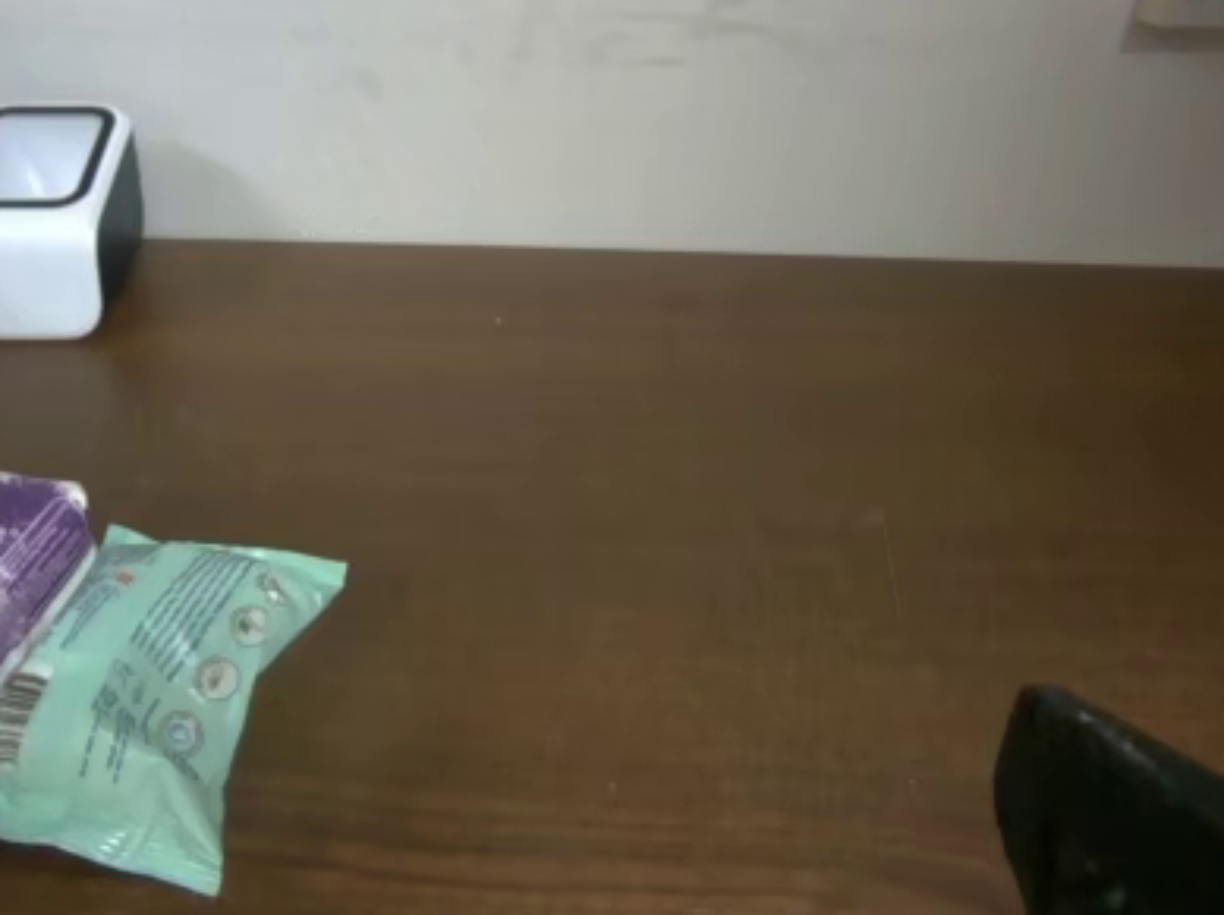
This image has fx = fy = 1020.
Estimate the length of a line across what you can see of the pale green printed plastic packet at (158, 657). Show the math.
Real size ≈ 9.6 cm
Edge pixels: (79, 852), (204, 546)
Apparent size = √((204 − 79)² + (852 − 546)²) = 331 px
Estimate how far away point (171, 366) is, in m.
0.50
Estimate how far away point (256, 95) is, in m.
0.59
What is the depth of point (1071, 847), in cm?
8.3
